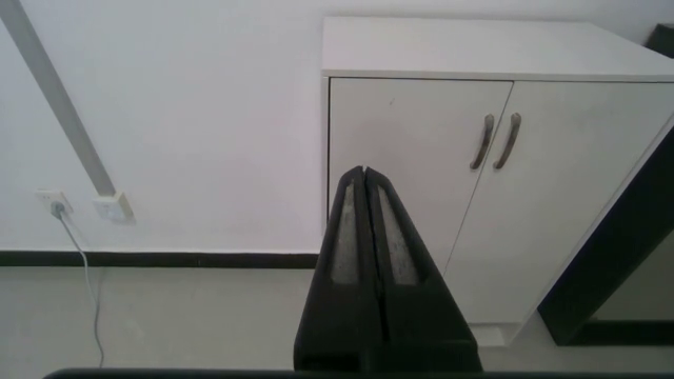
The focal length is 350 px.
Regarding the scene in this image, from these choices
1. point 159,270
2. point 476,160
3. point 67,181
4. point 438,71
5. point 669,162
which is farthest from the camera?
point 159,270

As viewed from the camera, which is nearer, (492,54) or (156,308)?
(492,54)

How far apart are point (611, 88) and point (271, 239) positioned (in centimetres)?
90.9

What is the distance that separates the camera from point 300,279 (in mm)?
1151

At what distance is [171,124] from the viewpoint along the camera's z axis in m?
0.825

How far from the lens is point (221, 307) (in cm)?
107.2

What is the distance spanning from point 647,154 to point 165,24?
907 mm

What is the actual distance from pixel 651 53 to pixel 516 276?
0.481 metres

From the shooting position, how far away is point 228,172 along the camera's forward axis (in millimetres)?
923

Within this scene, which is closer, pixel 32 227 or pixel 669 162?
pixel 669 162

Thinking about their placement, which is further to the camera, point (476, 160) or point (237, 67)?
point (237, 67)

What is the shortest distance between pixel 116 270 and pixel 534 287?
4.145ft

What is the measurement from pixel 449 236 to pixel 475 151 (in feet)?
0.674

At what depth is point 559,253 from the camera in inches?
28.35

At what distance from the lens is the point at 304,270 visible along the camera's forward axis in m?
1.172

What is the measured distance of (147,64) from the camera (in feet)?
2.399

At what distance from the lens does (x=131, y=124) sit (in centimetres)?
82.2

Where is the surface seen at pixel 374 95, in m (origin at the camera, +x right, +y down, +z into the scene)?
(0.053, -0.137, 0.471)

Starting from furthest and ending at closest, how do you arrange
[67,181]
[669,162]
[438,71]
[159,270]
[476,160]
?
1. [159,270]
2. [67,181]
3. [669,162]
4. [476,160]
5. [438,71]

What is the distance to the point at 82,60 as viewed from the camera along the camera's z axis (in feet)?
2.368

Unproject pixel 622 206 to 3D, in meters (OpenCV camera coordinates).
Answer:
(0.640, 0.027, 0.756)

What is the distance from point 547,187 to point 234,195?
2.498ft

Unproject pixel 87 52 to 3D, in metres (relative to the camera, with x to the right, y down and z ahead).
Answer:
(-0.520, -0.299, 0.711)
